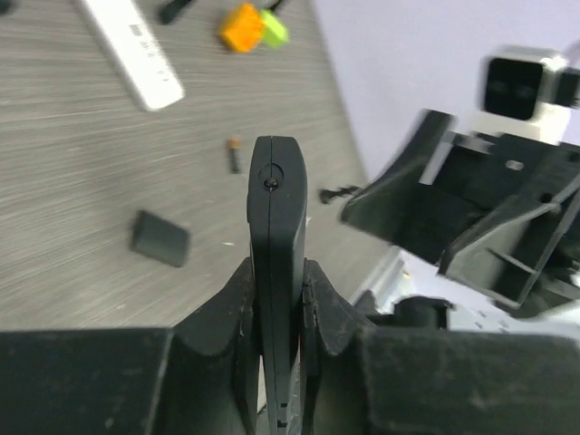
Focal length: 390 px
sensor-to-point at (506, 272) distance (cm) = 23
the point at (50, 137) depth (from camera) (cm) = 29
depth at the point at (413, 221) (cm) = 28
measured depth of the point at (379, 265) (cm) = 76
the point at (333, 120) camera distance (cm) = 73
deeper object, the point at (413, 90) vs the point at (412, 196) = point at (413, 90)
